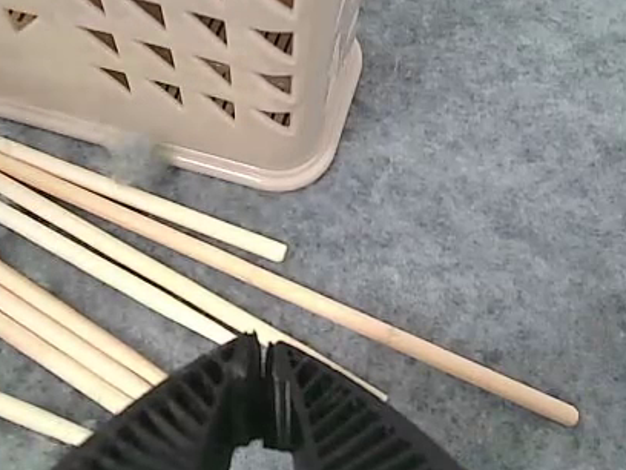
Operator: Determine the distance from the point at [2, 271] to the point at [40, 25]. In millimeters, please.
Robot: Going straight from the point at [2, 271] to the point at [40, 25] covers 67 mm.
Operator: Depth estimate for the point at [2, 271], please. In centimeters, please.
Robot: Looking through the camera, the point at [2, 271] is about 18.9 cm away.
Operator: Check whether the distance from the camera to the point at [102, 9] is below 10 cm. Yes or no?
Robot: no
